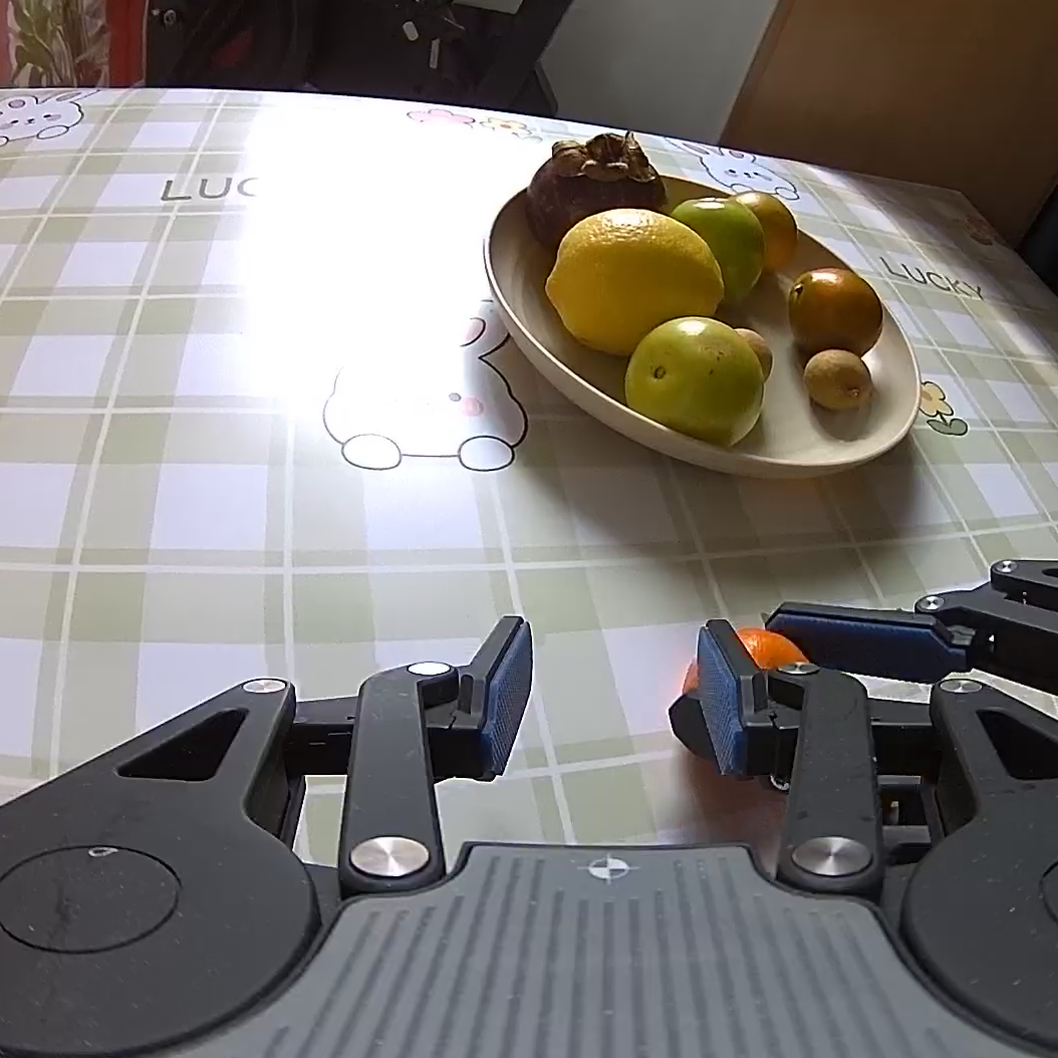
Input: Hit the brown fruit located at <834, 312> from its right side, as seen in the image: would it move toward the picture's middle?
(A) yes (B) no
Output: A
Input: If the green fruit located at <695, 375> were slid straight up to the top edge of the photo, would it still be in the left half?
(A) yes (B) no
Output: B
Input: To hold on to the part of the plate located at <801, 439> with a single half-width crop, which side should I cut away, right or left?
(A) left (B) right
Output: A
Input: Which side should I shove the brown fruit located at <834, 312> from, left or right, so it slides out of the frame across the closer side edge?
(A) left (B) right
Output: A
